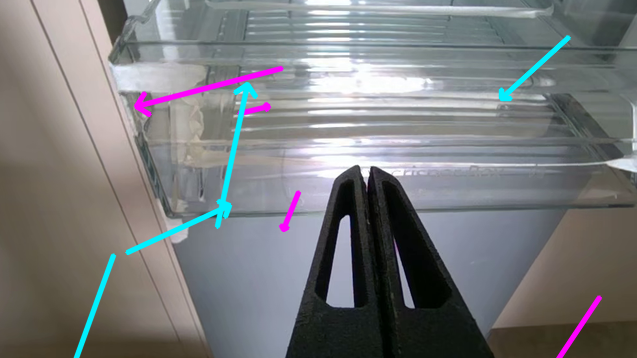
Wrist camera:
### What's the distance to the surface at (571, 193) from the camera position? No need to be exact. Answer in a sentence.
The surface at (571, 193) sits 0.37 m from the camera.

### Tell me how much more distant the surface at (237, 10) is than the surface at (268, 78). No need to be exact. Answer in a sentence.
The depth offset of the surface at (237, 10) relative to the surface at (268, 78) is 0.27 m.

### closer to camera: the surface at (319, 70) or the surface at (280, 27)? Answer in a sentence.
In the comparison between the surface at (319, 70) and the surface at (280, 27), the closer to the camera is the surface at (319, 70).

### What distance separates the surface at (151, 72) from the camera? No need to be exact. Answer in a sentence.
The camera is separated from the surface at (151, 72) by 0.26 m.

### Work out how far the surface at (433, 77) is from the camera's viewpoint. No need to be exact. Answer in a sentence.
The camera is separated from the surface at (433, 77) by 0.28 m.

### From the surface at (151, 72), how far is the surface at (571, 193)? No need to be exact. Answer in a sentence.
The surface at (151, 72) and the surface at (571, 193) sit about 0.36 m from each other.

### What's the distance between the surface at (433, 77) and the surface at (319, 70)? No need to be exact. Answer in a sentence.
The segment joining the surface at (433, 77) and the surface at (319, 70) has a length of 0.08 m.

